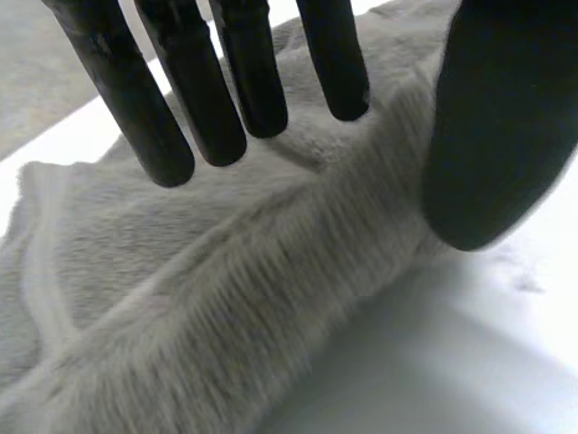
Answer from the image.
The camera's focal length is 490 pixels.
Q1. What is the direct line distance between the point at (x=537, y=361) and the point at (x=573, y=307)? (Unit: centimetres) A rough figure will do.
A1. 3

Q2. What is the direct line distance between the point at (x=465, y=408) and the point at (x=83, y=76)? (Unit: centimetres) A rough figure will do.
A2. 65

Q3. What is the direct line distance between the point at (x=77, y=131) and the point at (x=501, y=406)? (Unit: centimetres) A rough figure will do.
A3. 59

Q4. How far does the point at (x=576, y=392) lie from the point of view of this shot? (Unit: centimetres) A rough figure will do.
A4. 22

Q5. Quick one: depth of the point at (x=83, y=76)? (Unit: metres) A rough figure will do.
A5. 0.68

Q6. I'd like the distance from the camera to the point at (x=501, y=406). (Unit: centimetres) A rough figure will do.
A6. 22

